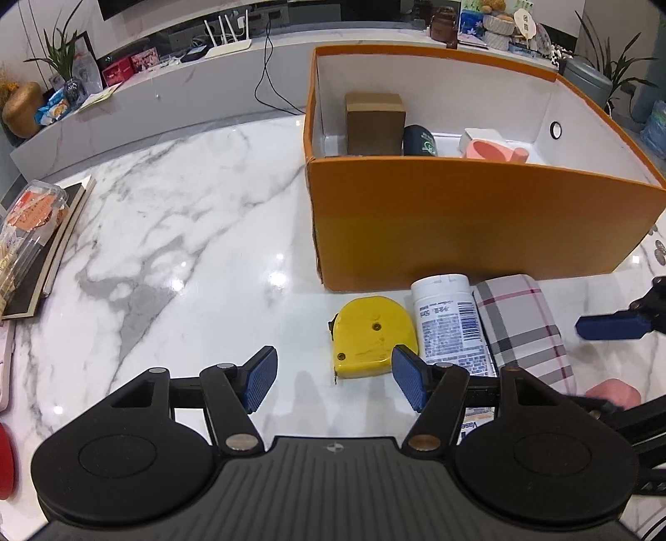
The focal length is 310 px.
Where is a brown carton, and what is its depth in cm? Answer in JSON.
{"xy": [375, 123], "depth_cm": 27.4}
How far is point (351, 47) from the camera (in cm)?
24.1
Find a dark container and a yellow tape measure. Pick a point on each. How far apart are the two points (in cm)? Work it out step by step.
Dark container: at (421, 140), depth ≈ 26.7 cm
Yellow tape measure: at (372, 338), depth ≈ 18.4 cm
Difference across the image ≈ 17.8 cm
Depth difference = 26.7 - 18.4 = 8.3 cm
Straight-line distance = √(difference across the image² + depth difference²) = √(17.8² + 8.3²) = 19.6 cm
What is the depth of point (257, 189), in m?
0.295
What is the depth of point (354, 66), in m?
0.259
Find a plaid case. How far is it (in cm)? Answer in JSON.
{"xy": [522, 328], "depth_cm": 17.7}
